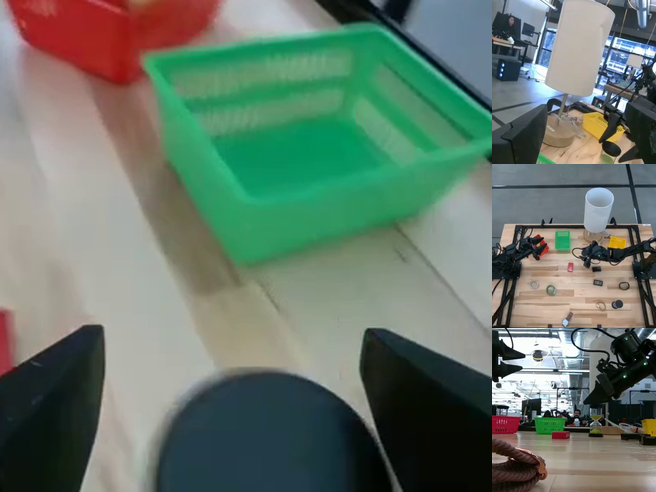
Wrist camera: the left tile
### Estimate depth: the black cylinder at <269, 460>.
The black cylinder at <269, 460> sits about 9.0 cm away.

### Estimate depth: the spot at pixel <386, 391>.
The spot at pixel <386, 391> sits about 9.8 cm away.

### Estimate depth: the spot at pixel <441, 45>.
The spot at pixel <441, 45> sits about 253.2 cm away.

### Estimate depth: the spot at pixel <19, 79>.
The spot at pixel <19, 79> sits about 32.6 cm away.

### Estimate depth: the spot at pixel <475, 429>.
The spot at pixel <475, 429> sits about 7.4 cm away.

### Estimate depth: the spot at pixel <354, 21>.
The spot at pixel <354, 21> sits about 44.0 cm away.

